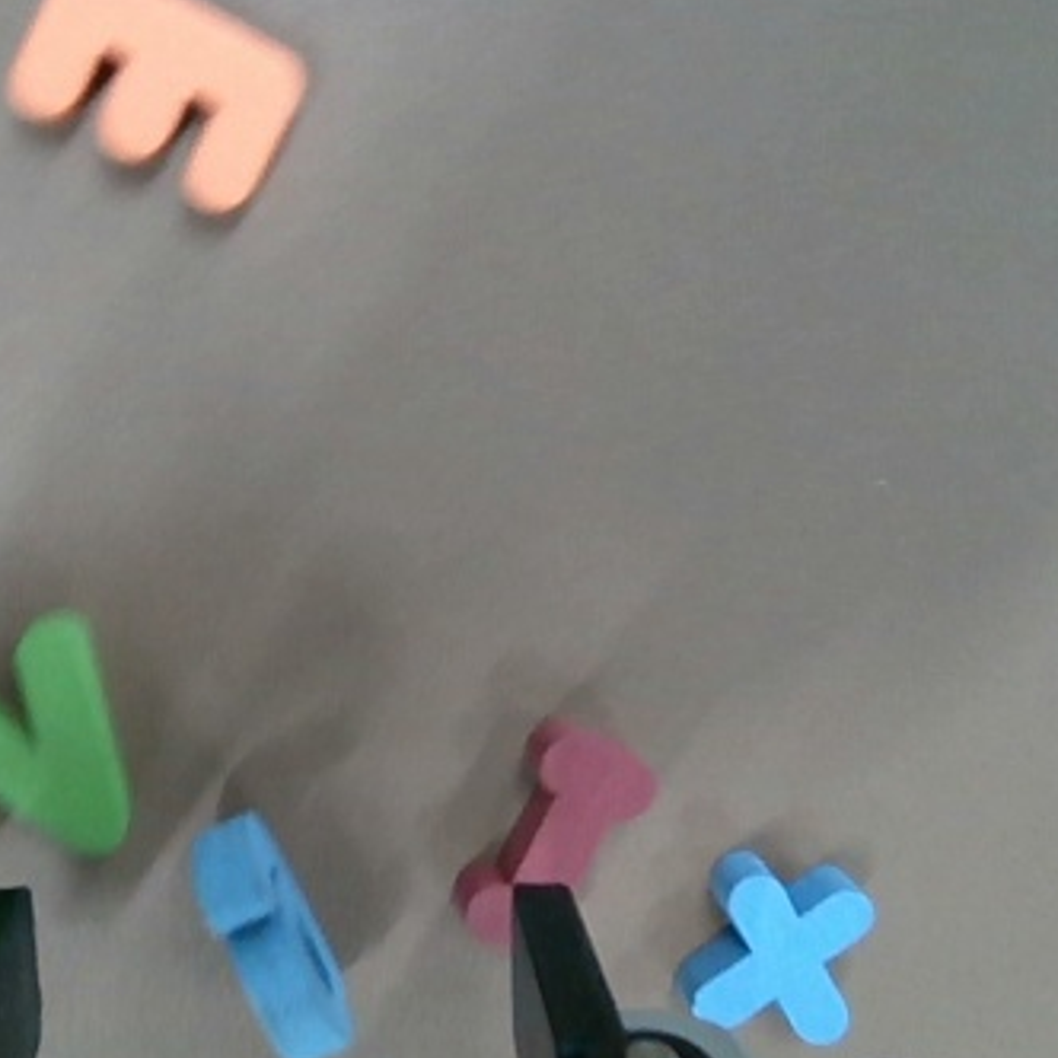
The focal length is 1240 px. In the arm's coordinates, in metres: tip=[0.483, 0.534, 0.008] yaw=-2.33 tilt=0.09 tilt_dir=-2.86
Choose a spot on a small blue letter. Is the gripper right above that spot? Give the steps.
Small blue letter: pixel (275, 935)
Spot straight below the gripper: (270, 937)
Error right in the picture ≈ 0.001 m
Error up in the picture ≈ 0.000 m
Picture right, in the arm's axes = (cos(yaw), sin(yaw)) = (cos(-2.33), sin(-2.33)) = (-0.688, -0.725)
Picture up, in the arm's axes = (-sin(yaw), cos(yaw)) = (0.725, -0.688)
Move = error right × picture right + error up × picture up = 0.001 × (-0.688, -0.725) + 0.000 × (0.725, -0.688) = (-0.001, -0.001) m
Target = tip + move = (0.483, 0.534) + (-0.001, -0.001) = (0.482, 0.533) m
Length of the move = √((-0.001)² + (-0.001)²) = 0.001 m
Lined up (within 0.02 m)? 0.001 < 0.02, so yes
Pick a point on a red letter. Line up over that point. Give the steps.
Red letter: pixel (562, 820)
Spot straight below the gripper: (270, 937)
Error right in the picture ≈ 0.040 m
Error up in the picture ≈ 0.013 m
Picture right, in the arm's axes = (cos(yaw), sin(yaw)) = (cos(-2.33), sin(-2.33)) = (-0.688, -0.725)
Picture up, in the arm's axes = (-sin(yaw), cos(yaw)) = (0.725, -0.688)
Move = error right × picture right + error up × picture up = 0.040 × (-0.688, -0.725) + 0.013 × (0.725, -0.688) = (-0.018, -0.038) m
Target = tip + move = (0.483, 0.534) + (-0.018, -0.038) = (0.465, 0.496) m
Length of the move = √((-0.018)² + (-0.038)²) = 0.042 m
Already lined up (within 0.02 m)? 0.042 ≥ 0.02, so no
